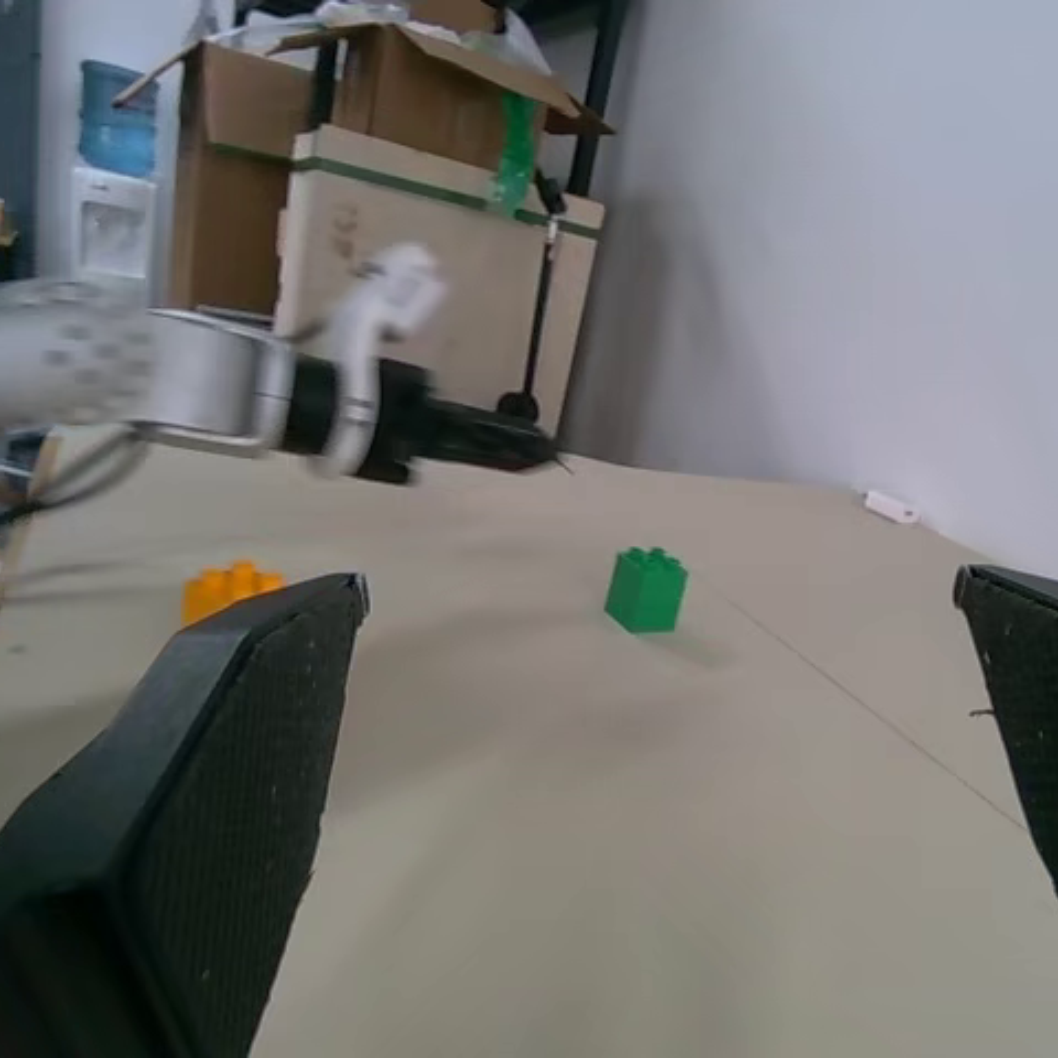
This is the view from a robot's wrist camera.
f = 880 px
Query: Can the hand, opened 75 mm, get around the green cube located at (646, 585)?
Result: Yes.
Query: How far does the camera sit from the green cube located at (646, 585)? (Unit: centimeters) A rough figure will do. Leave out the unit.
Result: 49
